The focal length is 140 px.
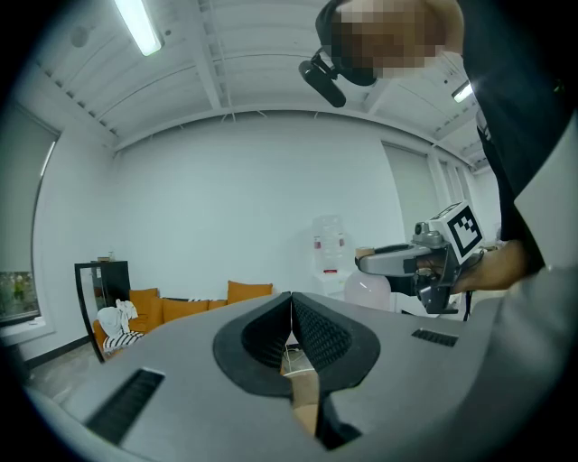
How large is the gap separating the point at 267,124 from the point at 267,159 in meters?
0.57

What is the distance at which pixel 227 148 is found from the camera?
1.45m

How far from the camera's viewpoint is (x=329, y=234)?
3.811 feet

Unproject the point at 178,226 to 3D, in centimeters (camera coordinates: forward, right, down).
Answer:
(129.3, -127.8, -4.1)

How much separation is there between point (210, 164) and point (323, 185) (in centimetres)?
137.3

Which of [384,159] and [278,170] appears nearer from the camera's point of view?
[278,170]

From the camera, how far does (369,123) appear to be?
175.3 centimetres

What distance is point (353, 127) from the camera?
1690 mm

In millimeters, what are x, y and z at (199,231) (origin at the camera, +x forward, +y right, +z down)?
(1319, -995, 20)

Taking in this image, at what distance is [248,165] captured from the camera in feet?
4.77

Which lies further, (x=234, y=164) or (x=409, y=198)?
(x=409, y=198)

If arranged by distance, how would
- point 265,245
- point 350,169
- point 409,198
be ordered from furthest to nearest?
point 409,198 > point 350,169 > point 265,245

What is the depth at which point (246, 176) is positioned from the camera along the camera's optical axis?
1.44 metres

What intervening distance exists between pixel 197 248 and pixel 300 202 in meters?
1.24

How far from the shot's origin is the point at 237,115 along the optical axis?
151.3 centimetres

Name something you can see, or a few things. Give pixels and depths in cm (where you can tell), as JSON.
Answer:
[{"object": "tube light", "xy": [140, 28]}, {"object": "white walls", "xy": [226, 208], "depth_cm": 137.8}]

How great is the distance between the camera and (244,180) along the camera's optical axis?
142.9cm

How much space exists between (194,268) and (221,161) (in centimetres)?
126.2
